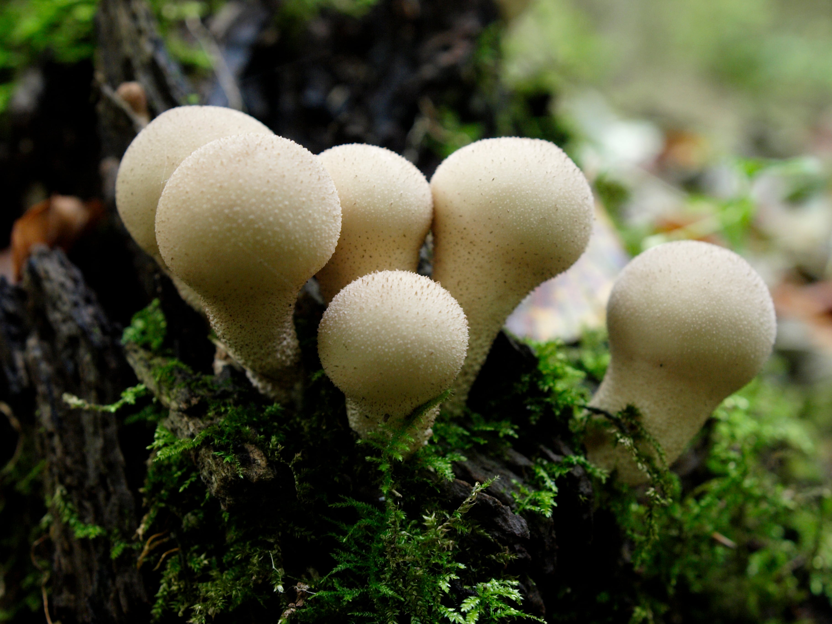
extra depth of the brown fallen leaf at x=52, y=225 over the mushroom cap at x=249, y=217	66 mm
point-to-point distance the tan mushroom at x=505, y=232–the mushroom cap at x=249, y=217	41 mm
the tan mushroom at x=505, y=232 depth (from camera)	116 mm
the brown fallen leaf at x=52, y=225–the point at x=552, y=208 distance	107 mm
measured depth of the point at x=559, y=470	122 mm
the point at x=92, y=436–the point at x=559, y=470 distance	79 mm
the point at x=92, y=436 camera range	131 mm
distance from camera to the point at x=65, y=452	133 mm
